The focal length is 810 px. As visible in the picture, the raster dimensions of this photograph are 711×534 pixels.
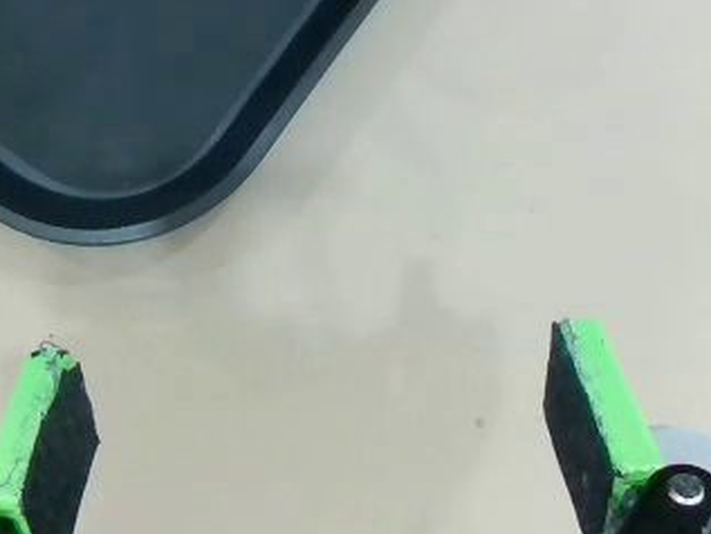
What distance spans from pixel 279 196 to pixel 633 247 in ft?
0.393

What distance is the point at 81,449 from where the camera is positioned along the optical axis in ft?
0.449

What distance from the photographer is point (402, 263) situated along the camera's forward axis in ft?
0.831

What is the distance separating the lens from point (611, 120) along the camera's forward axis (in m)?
0.266

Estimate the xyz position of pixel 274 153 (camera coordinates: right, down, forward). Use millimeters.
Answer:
(-25, -35, 249)

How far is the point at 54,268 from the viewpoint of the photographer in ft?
0.776

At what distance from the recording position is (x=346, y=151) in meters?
0.252

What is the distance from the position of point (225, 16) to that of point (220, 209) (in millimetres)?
60

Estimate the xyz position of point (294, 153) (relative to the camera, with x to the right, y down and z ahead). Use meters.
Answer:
(-0.019, -0.035, 0.250)

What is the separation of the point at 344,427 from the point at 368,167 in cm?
8.1

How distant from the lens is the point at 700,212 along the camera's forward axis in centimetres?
27.0

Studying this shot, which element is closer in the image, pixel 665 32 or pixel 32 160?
pixel 32 160

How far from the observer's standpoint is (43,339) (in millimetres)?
235

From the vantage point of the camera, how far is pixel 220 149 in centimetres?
24.0

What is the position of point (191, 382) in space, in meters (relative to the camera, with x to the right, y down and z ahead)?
(-0.049, 0.035, 0.242)

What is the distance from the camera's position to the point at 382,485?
0.249 meters

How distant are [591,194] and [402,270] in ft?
0.228

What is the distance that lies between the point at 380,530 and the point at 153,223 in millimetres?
117
